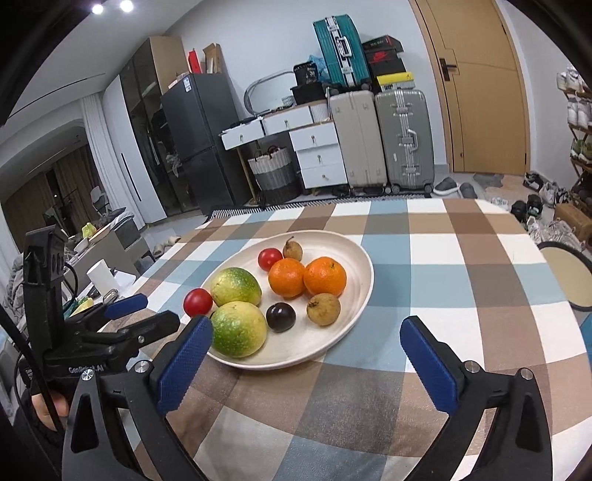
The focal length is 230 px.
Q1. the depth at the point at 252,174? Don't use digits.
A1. Two hundred one centimetres.

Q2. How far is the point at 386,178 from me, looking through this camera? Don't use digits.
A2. One hundred forty-nine centimetres.

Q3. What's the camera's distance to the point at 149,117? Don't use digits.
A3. One hundred seventy-four centimetres.

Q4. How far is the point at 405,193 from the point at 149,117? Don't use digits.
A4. Two hundred seventy-five centimetres.

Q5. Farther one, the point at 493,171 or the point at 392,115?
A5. The point at 493,171.

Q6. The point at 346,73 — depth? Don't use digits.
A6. One hundred fourteen centimetres.

